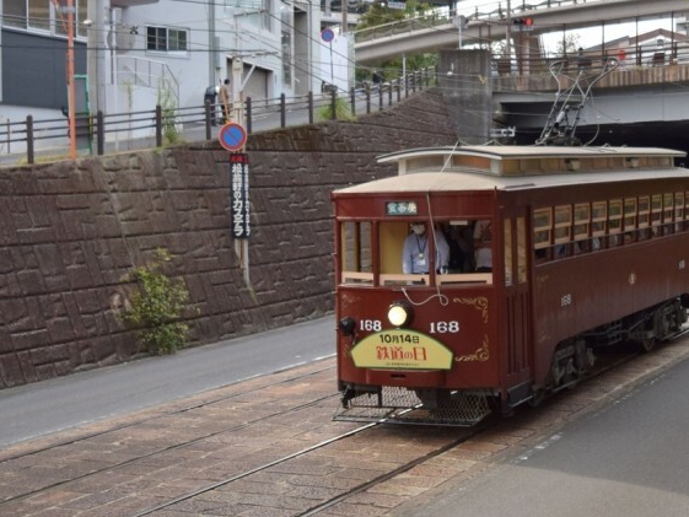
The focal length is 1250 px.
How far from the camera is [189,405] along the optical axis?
52.5ft

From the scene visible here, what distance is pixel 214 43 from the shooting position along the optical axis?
36424mm

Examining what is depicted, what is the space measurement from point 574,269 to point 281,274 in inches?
527

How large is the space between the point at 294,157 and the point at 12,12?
850cm

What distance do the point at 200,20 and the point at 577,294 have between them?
26.8m

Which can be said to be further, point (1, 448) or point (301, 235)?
point (301, 235)

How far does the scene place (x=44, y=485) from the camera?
11909 mm

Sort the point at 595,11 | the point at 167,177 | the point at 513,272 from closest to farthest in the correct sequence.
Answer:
the point at 513,272, the point at 167,177, the point at 595,11

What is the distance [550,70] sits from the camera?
47.3m

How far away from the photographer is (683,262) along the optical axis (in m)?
19.4

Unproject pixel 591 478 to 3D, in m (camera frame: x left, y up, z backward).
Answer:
(-2.19, -1.95, -10.88)

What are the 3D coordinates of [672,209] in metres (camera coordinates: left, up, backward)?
(-5.11, 0.77, -18.96)

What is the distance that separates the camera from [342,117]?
35168 mm

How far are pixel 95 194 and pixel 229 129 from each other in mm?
2973

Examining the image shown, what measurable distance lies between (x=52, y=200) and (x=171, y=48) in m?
16.6

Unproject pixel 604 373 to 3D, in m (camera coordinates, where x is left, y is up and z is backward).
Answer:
(-3.52, -1.57, -16.59)

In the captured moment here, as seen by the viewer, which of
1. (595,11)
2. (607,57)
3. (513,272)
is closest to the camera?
(513,272)

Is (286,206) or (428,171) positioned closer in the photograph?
(428,171)

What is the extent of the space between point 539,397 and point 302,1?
36.8 m

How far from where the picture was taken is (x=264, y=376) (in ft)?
60.6

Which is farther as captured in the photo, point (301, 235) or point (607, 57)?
point (607, 57)

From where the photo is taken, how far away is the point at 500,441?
42.0 ft

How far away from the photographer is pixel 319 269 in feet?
96.1
